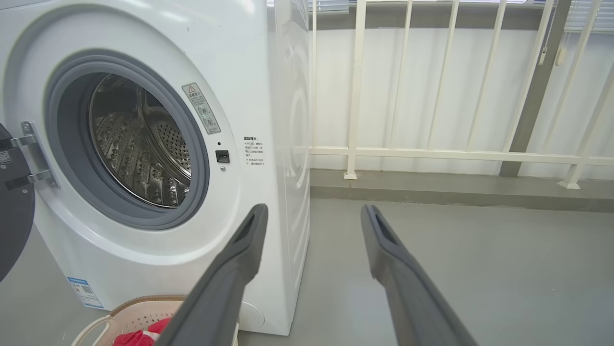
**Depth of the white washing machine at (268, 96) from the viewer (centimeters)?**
34.2 cm

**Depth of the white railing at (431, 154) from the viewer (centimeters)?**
124.2 cm

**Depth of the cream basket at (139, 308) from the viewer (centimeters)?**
53.2 cm

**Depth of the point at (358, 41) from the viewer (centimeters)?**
105.7 cm

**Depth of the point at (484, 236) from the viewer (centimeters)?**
95.8 cm

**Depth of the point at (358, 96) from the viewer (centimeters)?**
115.3 cm

